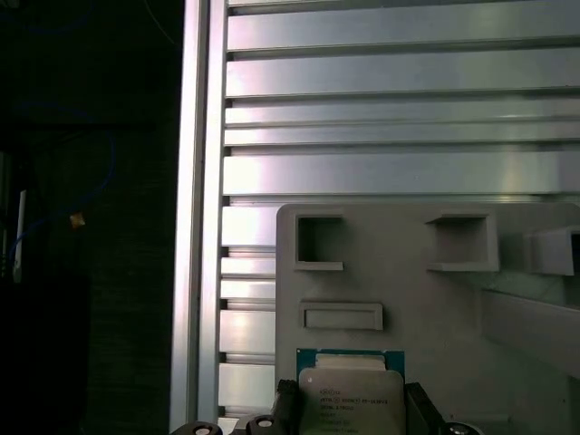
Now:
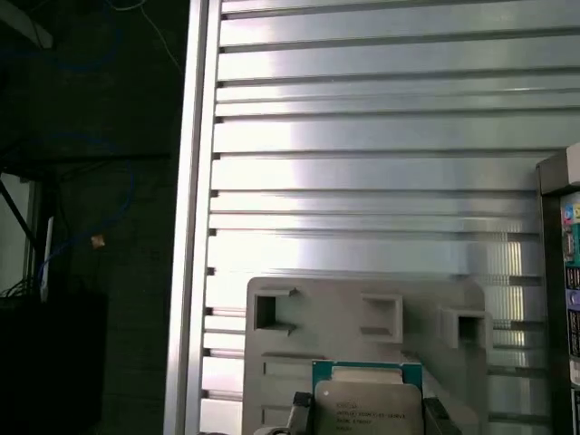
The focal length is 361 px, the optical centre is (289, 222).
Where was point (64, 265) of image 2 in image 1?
[40, 247]
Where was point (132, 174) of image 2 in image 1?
[114, 145]
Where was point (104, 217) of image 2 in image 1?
[83, 193]
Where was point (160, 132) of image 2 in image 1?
[146, 97]
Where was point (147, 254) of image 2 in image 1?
[132, 235]
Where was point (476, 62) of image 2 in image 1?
out of view
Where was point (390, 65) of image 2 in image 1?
out of view
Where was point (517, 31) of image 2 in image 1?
out of view
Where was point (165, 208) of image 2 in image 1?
[152, 184]
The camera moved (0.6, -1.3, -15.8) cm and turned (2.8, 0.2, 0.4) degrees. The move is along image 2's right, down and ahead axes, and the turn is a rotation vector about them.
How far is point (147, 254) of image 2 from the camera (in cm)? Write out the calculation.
In image 1: (132, 235)
Lens distortion: small
With the camera's turn undone = (132, 235) rotated by (-2.8, -0.2, -0.4) degrees = (130, 254)
Disparity in x = 130 - 147 = -17 px
Pixels from centre = 130 - 289 = -159 px
Depth = (focal length * move right - pixels from centre * move ahead) / disparity = (361 * 0.6 - (-159) * (-15.8)) / (-17) = (216.6 - 2512.2) / (-17) = -2295.6 / (-17) = 135.0 cm
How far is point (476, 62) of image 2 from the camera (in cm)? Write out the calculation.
In image 1: out of view, so can't triangulate
Depth by eye ≈ 36.4 cm
